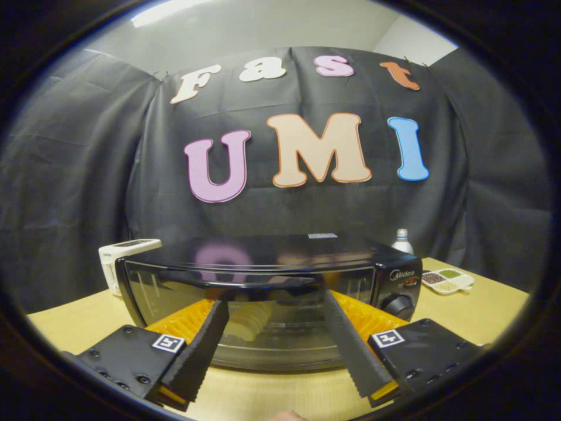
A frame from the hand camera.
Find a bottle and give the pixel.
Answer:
x=402, y=241
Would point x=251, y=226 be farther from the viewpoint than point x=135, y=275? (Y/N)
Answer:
Y.
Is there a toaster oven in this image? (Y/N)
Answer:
Y.
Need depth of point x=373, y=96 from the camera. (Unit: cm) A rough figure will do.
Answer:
60
